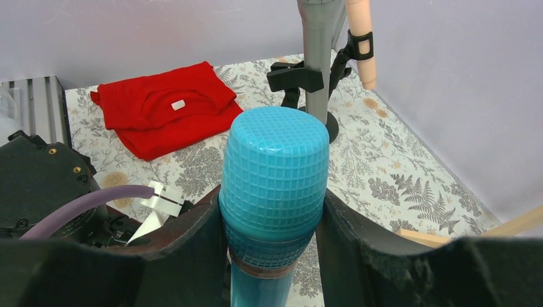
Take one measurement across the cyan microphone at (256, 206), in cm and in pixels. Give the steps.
Physical size ~ 4.1 cm
Endpoints: (219, 201), (322, 215)
Size in pixels = sqrt((322 - 219)**2 + (215 - 201)**2) = 104 px
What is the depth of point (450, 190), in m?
0.590
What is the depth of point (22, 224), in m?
0.152
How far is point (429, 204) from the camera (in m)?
0.557
